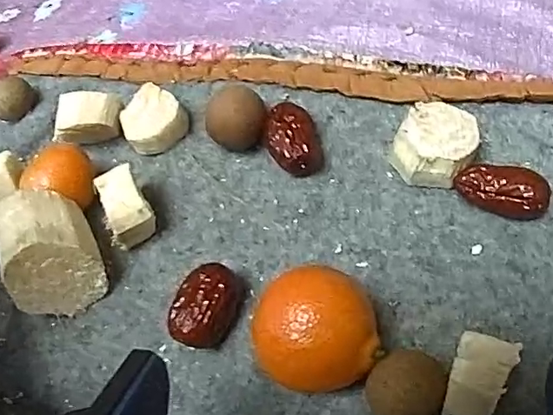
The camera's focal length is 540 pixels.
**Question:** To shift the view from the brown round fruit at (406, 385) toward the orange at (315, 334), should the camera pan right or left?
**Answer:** left

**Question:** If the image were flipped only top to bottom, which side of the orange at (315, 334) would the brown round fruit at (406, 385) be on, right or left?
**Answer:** right

